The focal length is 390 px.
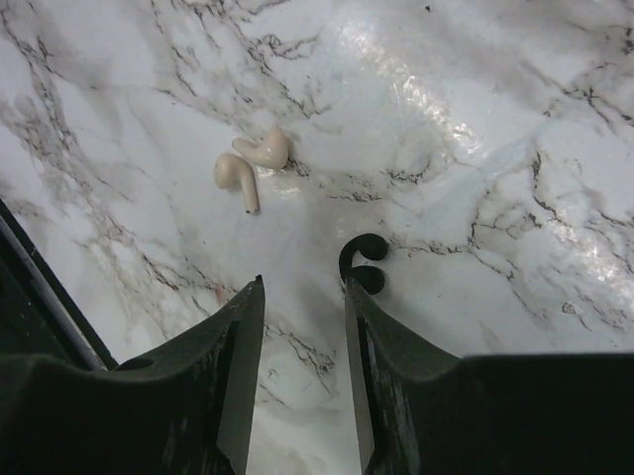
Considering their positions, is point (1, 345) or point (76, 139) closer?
point (76, 139)

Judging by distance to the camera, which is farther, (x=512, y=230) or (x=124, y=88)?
(x=124, y=88)

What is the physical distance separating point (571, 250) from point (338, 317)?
0.333 ft

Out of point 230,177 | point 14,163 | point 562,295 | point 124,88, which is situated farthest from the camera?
point 14,163

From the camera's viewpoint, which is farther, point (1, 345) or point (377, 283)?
point (1, 345)

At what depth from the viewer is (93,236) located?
0.237 meters

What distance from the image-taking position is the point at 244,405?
11.0cm

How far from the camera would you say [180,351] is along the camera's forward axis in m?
0.083

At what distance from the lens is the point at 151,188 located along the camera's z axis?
217mm

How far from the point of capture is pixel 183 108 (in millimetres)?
204

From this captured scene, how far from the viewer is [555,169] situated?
0.487 feet

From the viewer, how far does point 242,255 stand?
7.91 inches

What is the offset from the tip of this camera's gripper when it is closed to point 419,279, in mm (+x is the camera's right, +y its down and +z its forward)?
(50, -2, 22)

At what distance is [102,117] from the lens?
224 mm

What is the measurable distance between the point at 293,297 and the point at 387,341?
0.109 metres

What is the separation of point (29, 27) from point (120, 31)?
0.074 metres

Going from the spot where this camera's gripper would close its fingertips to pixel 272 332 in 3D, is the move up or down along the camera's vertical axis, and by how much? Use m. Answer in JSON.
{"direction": "down", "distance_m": 0.028}

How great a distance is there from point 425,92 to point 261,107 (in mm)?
78

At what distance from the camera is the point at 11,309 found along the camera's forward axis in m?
0.272

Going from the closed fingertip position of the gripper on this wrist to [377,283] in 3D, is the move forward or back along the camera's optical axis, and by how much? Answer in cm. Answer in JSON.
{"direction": "forward", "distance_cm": 2.6}

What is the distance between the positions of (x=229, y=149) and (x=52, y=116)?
130 millimetres

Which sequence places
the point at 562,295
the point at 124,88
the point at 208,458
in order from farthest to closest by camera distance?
the point at 124,88, the point at 562,295, the point at 208,458

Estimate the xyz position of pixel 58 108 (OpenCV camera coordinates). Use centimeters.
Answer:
(-16.0, -8.1, 23.6)

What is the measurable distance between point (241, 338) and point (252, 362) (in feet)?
0.071

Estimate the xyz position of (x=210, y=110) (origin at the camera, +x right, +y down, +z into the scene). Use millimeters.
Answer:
(-56, -66, 199)

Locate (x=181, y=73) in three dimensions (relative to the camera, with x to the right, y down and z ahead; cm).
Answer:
(-7.2, -8.7, 20.3)

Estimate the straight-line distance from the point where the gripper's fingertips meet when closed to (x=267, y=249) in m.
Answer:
0.052
